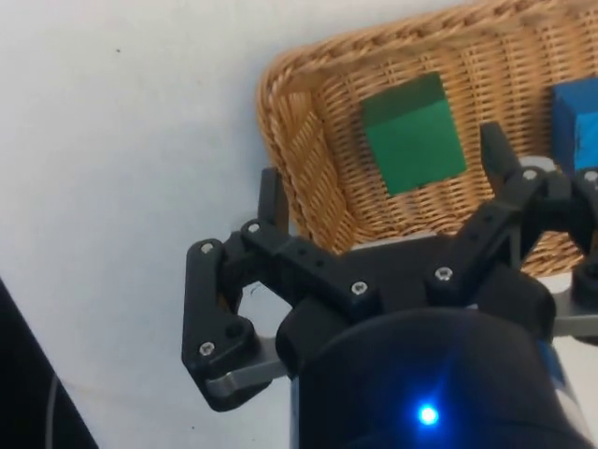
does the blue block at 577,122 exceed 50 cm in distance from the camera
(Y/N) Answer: N
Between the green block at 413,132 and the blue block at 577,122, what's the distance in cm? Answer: Roughly 9.3 cm
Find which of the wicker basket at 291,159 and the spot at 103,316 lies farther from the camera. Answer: The spot at 103,316
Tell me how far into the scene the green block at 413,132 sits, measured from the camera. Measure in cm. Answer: Roughly 33.0 cm
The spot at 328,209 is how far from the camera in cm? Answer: Roughly 40.1 cm
